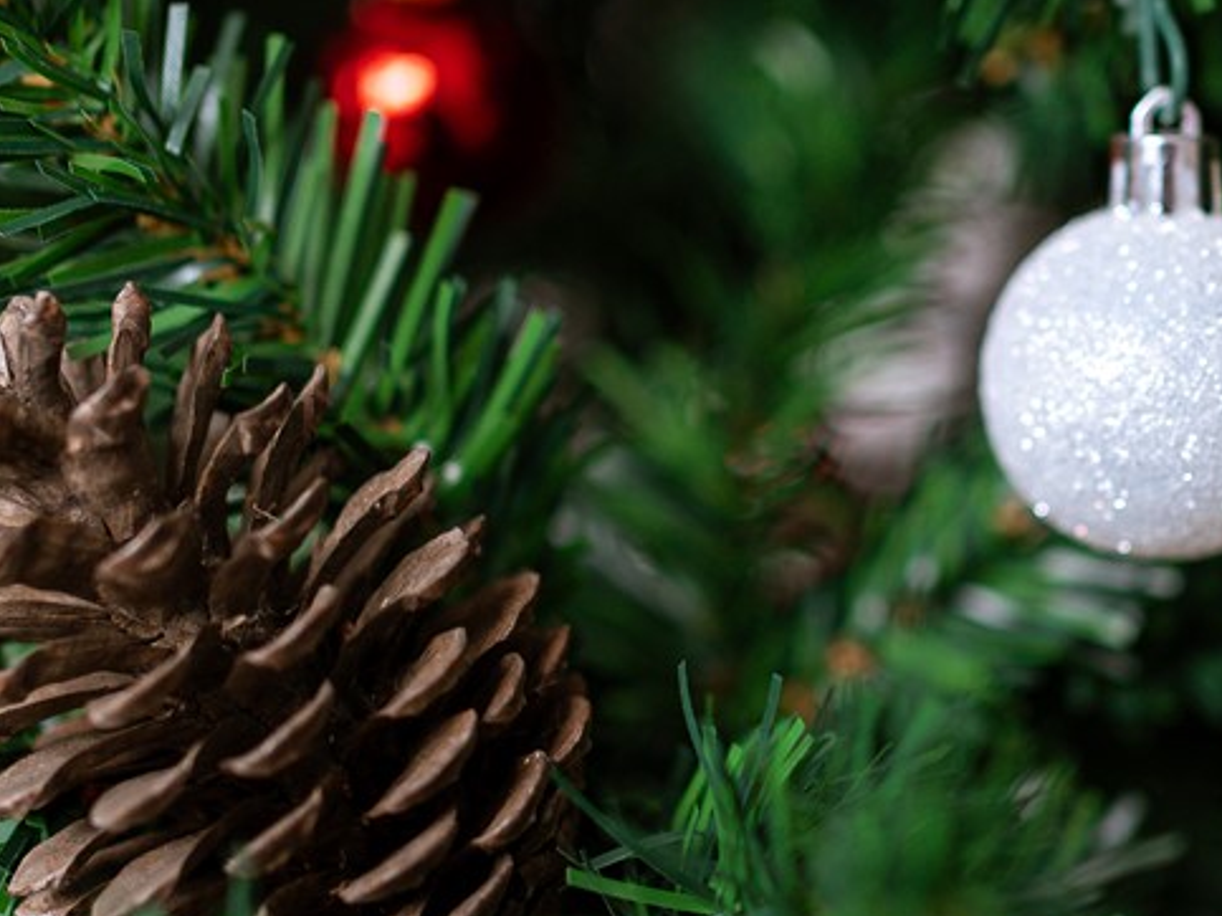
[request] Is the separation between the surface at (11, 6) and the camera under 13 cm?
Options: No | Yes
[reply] No
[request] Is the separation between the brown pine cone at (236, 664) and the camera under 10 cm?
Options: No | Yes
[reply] No
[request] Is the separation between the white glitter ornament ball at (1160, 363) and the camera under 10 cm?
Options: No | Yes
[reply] No
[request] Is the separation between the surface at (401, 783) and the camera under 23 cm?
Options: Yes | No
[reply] Yes
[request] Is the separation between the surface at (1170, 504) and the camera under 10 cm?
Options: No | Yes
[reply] No
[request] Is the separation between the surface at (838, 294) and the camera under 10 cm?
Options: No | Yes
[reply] No
